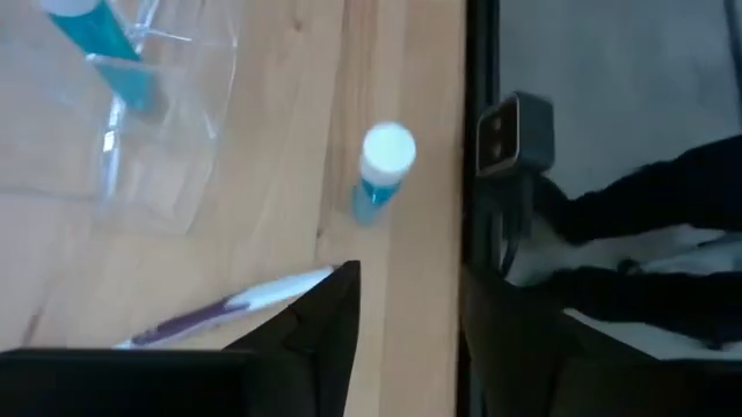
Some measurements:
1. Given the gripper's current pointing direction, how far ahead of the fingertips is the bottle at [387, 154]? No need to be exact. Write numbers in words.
Seven centimetres
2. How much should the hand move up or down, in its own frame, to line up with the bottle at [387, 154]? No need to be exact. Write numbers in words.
Two centimetres up
